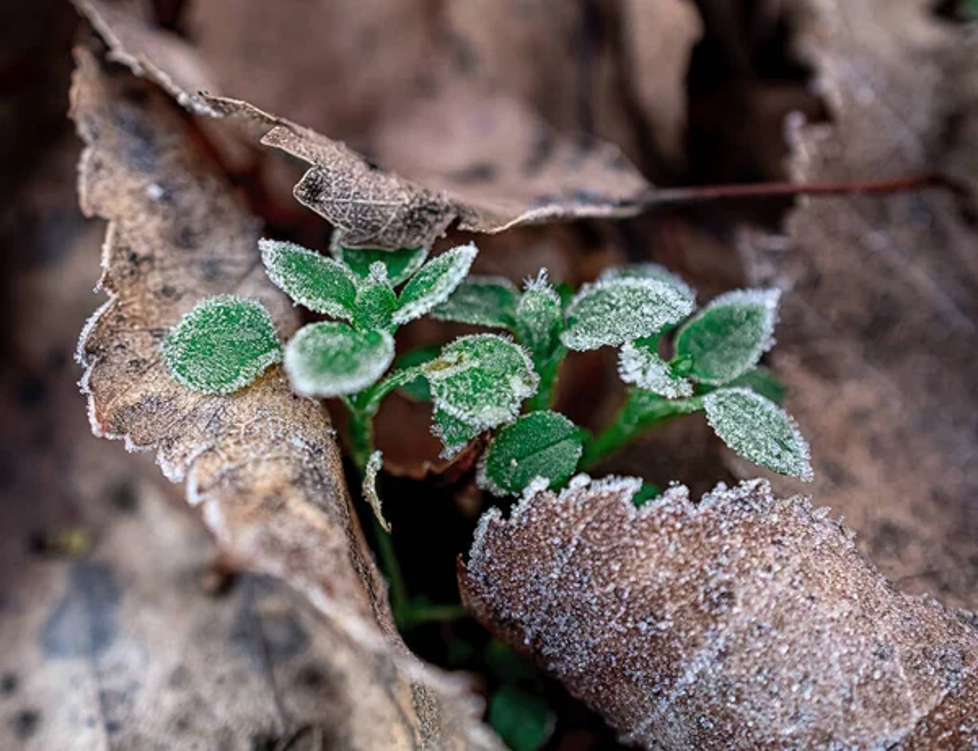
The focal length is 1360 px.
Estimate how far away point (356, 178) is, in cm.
10.1
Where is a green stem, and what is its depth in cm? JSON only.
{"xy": [380, 536], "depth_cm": 10.2}
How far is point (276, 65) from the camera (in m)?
0.143
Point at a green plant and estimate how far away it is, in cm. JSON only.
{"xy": [496, 362], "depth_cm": 9.5}
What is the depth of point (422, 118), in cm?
14.3
